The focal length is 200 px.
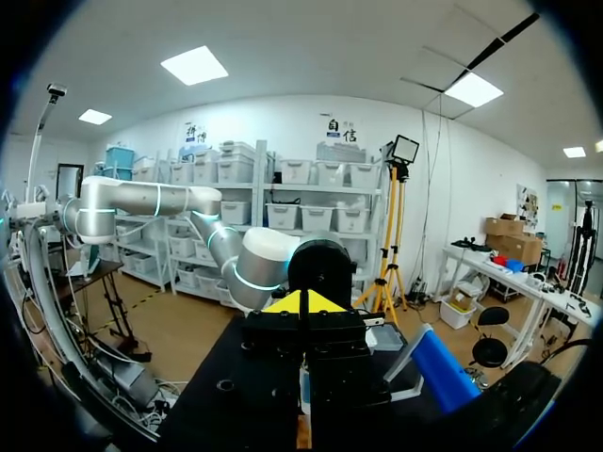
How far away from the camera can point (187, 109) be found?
232.9 centimetres

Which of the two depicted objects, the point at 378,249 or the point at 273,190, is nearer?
the point at 378,249

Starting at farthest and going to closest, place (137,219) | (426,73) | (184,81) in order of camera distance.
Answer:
(137,219) > (184,81) > (426,73)

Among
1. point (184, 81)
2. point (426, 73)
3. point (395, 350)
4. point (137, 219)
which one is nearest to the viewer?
point (395, 350)

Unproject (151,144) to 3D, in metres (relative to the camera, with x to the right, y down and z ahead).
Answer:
(-2.570, -1.259, 2.390)

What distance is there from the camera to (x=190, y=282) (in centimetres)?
204.6

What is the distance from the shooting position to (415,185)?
224.8cm

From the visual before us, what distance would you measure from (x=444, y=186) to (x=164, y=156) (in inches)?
162.33

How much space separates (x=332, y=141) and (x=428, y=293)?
8.253 feet

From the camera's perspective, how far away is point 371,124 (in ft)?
7.25

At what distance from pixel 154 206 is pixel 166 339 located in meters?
1.58

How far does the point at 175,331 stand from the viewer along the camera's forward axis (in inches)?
53.71

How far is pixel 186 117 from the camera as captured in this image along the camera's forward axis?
2339mm

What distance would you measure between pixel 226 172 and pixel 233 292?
1739 mm

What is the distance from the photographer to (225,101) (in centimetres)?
229.5

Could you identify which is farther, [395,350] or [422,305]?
[422,305]

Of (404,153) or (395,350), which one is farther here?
(404,153)

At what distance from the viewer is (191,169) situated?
1.90m

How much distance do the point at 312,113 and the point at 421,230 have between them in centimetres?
206.1

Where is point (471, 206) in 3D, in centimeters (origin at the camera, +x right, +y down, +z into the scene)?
(251.9, -20.4, 223.5)

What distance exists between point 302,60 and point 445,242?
288.9 centimetres

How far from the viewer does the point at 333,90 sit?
209.4 cm

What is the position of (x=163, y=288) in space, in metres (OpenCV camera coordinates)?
(-1.871, 0.902, 2.014)
